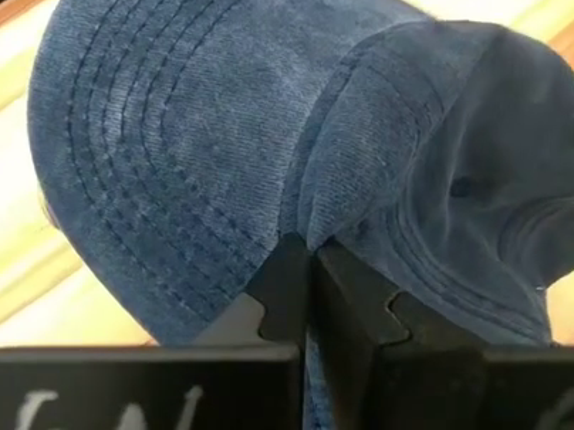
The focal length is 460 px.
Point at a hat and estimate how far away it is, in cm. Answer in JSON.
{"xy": [262, 105], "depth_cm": 11.0}
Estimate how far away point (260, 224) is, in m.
0.105
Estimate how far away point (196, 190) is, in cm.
11.2
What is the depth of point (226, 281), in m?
0.109
